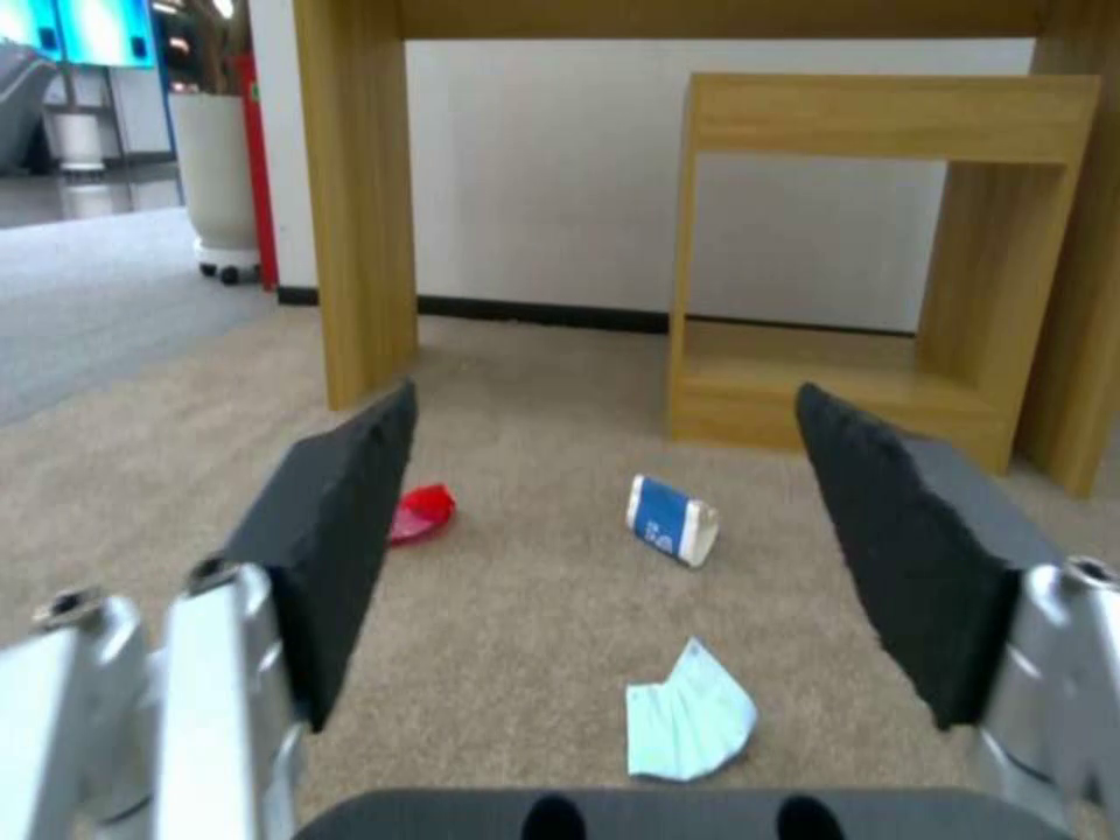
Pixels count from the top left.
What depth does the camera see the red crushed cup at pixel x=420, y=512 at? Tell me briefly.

Its depth is about 78.4 centimeters.

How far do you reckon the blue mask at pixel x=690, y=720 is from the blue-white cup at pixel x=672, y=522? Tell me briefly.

I get 25.6 centimeters.

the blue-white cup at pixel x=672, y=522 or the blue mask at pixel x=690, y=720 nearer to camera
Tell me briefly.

The blue mask, I think.

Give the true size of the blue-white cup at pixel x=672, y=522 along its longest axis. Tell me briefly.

Best guess, 12.6 centimeters.

